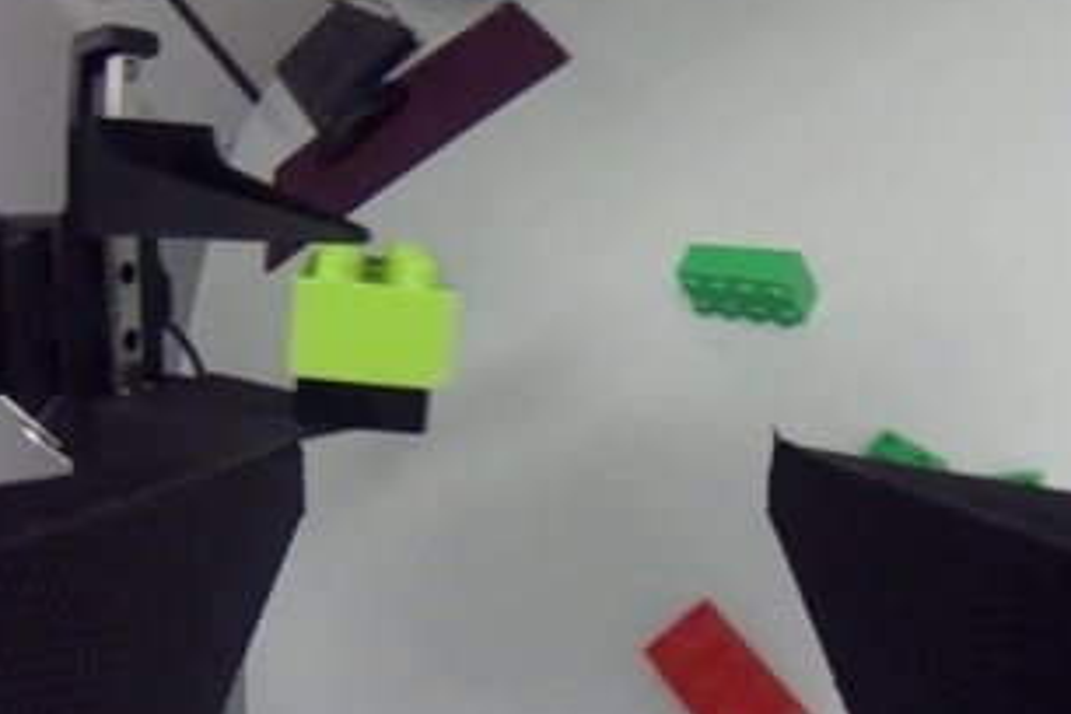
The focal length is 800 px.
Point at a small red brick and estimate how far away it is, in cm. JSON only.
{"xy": [729, 687], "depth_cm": 24.1}
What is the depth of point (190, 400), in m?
0.201
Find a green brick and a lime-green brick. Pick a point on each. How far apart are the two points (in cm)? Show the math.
Green brick: pixel (743, 281), depth: about 36.3 cm
Lime-green brick: pixel (372, 302), depth: about 14.7 cm
Difference across the image: about 12.4 cm
Depth difference = 36.3 - 14.7 = 21.6 cm
Distance = sqrt(difference across the image^2 + depth difference^2) = sqrt(12.4^2 + 21.6^2) = 24.9 cm
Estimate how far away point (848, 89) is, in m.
0.467
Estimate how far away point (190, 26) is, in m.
2.599
